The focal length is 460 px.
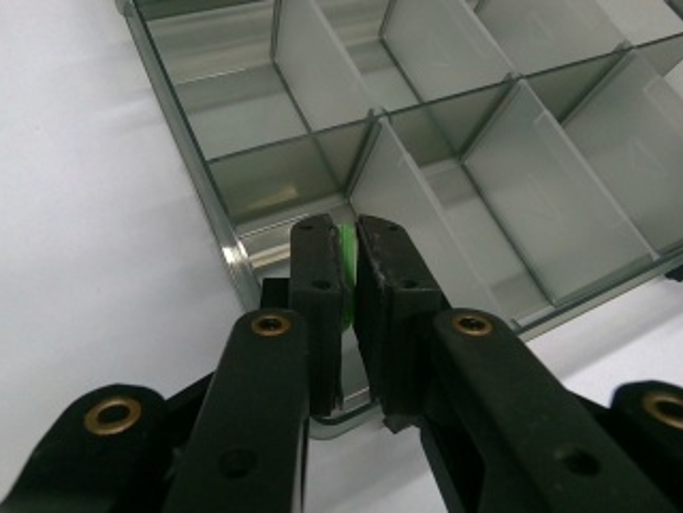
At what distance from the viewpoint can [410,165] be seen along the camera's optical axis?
11.8 cm

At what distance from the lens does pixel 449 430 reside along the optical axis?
0.072 m

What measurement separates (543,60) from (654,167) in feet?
0.194

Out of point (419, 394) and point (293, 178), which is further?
point (293, 178)

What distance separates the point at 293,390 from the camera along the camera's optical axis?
0.190ft

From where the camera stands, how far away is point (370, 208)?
145 mm

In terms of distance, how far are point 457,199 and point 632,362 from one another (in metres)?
0.078

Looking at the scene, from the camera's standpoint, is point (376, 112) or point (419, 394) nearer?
point (419, 394)

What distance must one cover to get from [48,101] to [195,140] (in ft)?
0.265

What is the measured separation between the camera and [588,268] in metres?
0.141

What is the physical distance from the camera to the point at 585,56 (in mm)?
171

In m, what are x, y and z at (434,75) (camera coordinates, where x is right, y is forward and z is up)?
(0.034, 0.171, 0.066)

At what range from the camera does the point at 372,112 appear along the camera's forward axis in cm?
12.4

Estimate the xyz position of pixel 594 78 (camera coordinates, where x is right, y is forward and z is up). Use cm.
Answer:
(8.6, 16.3, 6.1)

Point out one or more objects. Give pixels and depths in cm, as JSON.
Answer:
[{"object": "box", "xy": [229, 229], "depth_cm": 10.0}]

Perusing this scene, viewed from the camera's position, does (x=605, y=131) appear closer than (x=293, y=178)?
No

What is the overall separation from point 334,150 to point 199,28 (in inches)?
3.03

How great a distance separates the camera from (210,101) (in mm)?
162
